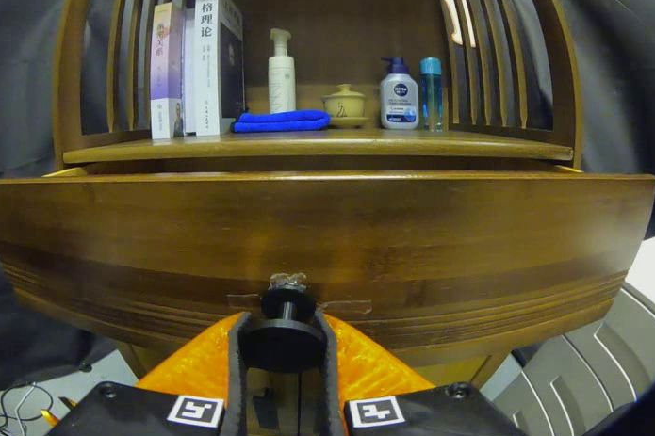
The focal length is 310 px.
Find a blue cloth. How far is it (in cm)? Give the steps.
Pixel: (305, 120)
Endpoints: (234, 122), (330, 119)
Span in pixels = √((330 - 234)² + (122 - 119)²) = 96 px
Real span ≈ 13.4 cm
Depth = focal length · real span / span in pixels = 310 · 13.4 / 96 = 43.3 cm
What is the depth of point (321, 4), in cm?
49.8
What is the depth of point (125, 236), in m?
0.153
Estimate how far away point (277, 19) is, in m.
0.517
